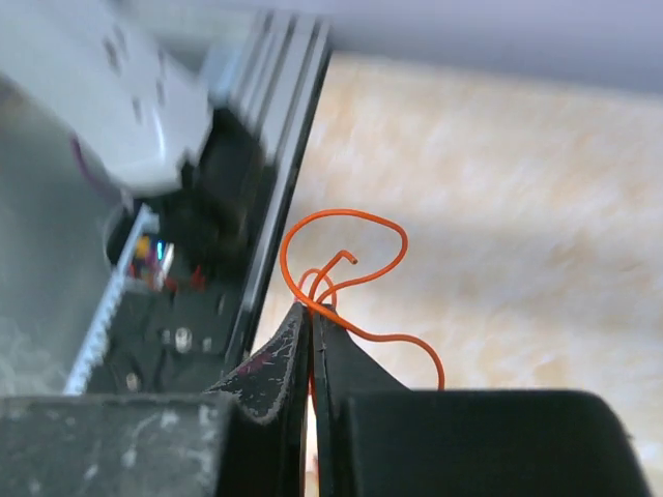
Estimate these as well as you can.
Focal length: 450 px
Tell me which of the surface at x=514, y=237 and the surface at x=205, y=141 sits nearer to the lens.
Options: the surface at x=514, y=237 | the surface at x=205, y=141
the surface at x=205, y=141
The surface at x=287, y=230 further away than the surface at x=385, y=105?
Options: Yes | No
No
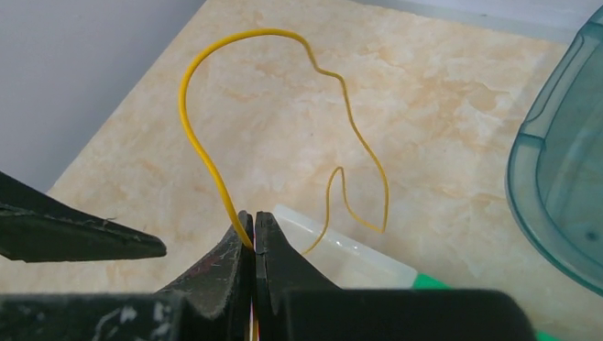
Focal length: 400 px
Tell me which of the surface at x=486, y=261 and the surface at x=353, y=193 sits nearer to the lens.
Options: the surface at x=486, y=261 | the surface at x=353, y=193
the surface at x=486, y=261
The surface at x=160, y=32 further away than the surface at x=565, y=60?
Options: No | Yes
Yes
